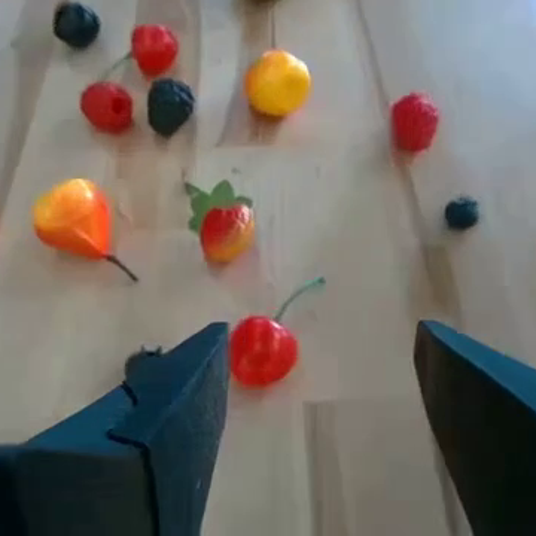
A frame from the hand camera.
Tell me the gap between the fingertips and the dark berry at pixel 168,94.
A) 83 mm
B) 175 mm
B) 175 mm
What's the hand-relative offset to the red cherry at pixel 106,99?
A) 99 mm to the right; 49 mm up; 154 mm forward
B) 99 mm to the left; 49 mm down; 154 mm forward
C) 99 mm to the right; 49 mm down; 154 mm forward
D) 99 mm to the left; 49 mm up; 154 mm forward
D) 99 mm to the left; 49 mm up; 154 mm forward
